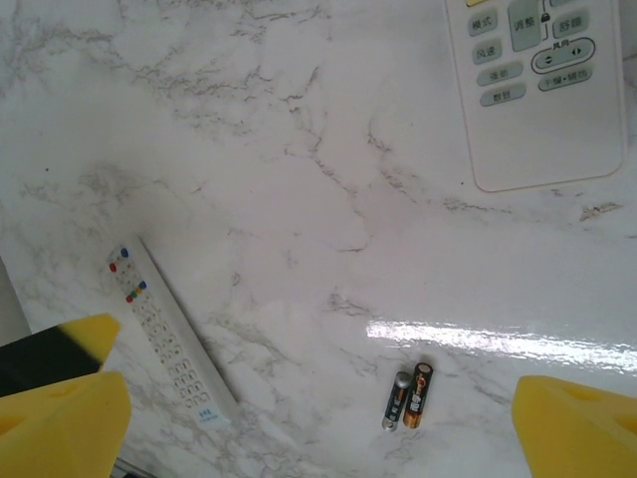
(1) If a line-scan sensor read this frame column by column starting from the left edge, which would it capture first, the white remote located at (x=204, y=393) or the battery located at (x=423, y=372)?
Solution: The white remote
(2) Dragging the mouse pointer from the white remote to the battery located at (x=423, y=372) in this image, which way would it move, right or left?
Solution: Right
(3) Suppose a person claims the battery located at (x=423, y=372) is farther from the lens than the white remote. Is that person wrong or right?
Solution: Wrong
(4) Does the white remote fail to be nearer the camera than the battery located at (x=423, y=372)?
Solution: Yes
